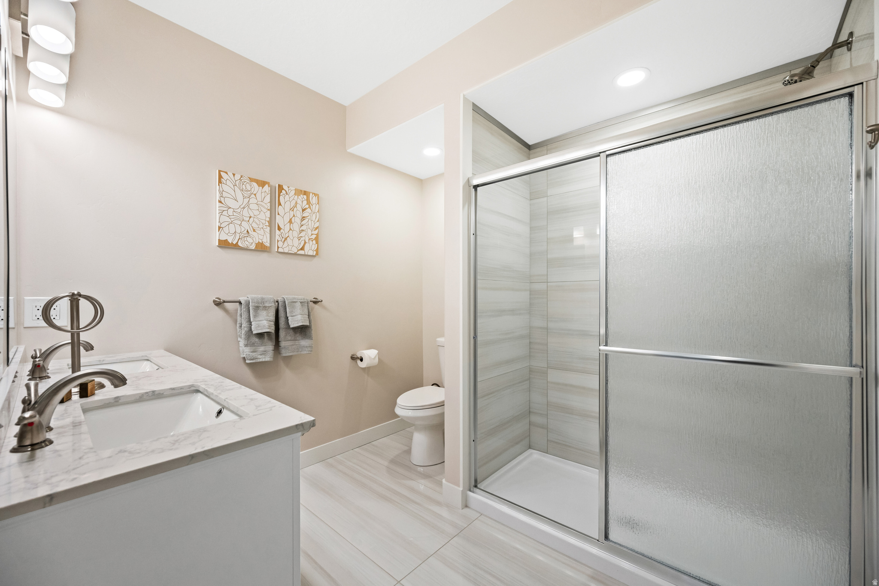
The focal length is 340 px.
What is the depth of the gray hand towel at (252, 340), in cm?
210.2
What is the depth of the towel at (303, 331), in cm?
229.6
